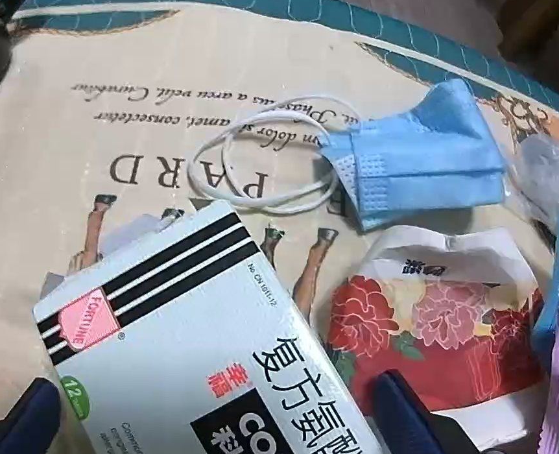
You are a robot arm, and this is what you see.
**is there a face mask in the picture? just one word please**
yes

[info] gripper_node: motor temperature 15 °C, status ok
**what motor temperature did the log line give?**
15 °c

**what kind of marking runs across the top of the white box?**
black parallel stripes

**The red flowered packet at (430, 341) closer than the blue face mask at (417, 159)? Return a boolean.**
true

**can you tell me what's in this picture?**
a white box with chinese writing, a folded blue face mask and a packet with flowers on it are lying on a cream printed cloth, with dark gripper tips at the bottom.

